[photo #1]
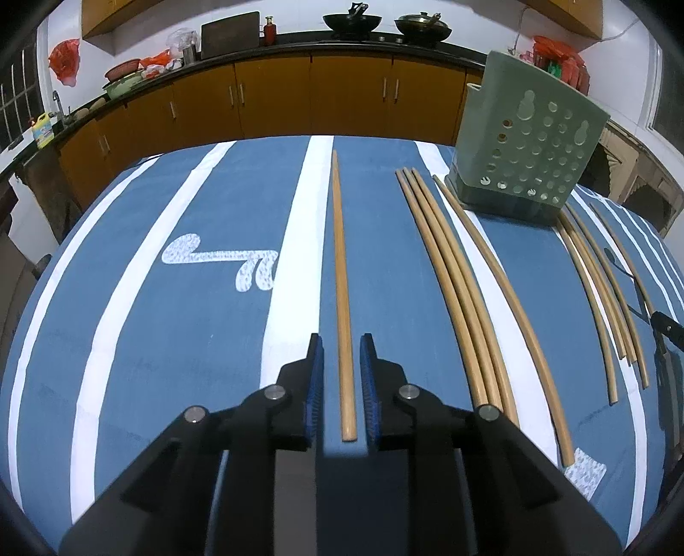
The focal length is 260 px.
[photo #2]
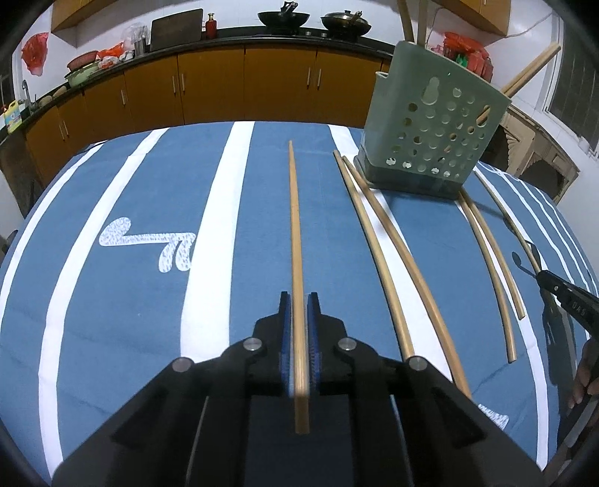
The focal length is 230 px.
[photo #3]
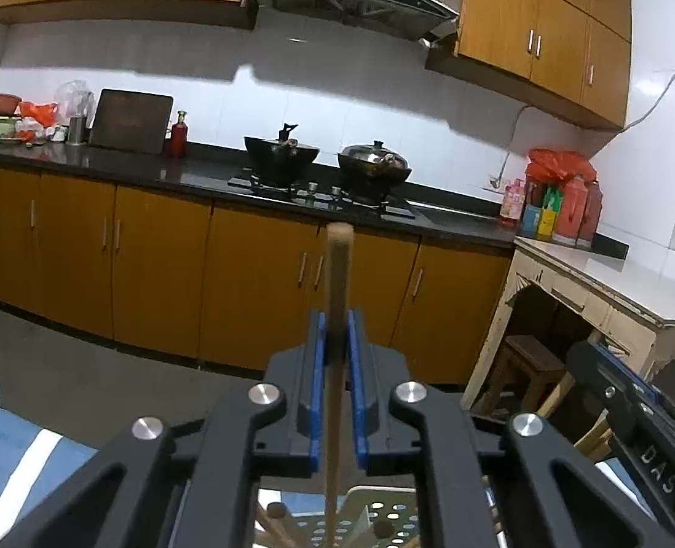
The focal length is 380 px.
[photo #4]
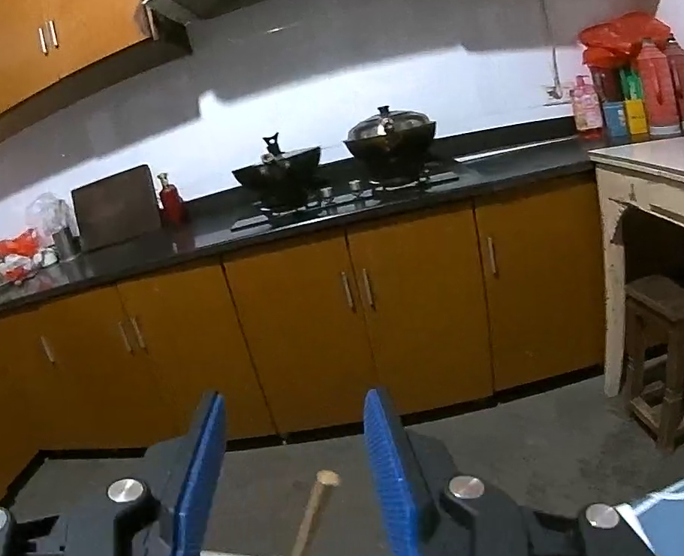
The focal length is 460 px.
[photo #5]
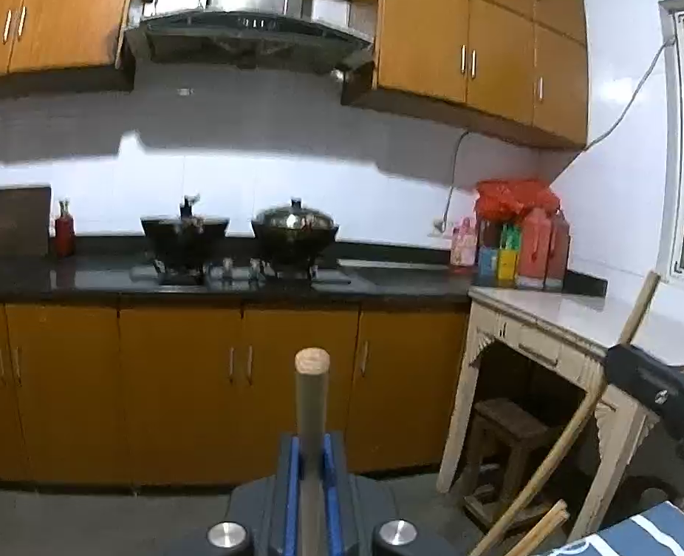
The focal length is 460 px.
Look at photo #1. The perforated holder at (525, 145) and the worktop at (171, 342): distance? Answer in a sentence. The worktop at (171, 342) lies at a distance from the perforated holder at (525, 145) of about 29.1 cm.
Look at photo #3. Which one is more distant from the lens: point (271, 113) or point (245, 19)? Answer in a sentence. Of point (271, 113) and point (245, 19), the one farther from the camera is point (271, 113).
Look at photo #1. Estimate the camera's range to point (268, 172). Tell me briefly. From the lens, point (268, 172) is about 24.3 cm away.
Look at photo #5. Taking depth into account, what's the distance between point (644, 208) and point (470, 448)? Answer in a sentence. Taking depth into account, point (644, 208) and point (470, 448) are 127.1 cm apart.
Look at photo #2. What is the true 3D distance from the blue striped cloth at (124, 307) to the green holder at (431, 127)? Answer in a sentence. The vector from the blue striped cloth at (124, 307) to the green holder at (431, 127) has a length of 27.6 cm.
